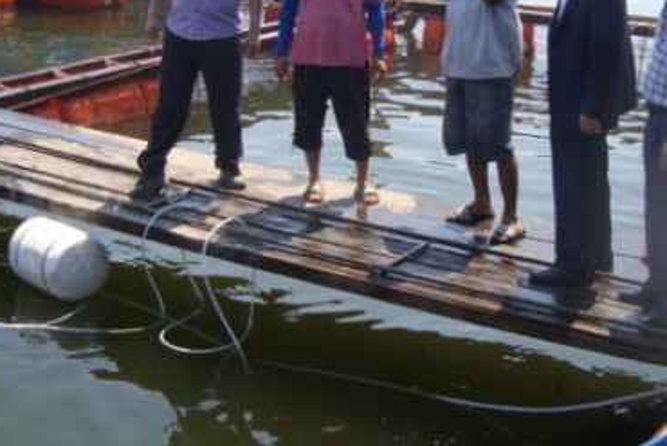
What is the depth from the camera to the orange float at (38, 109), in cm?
1014.1
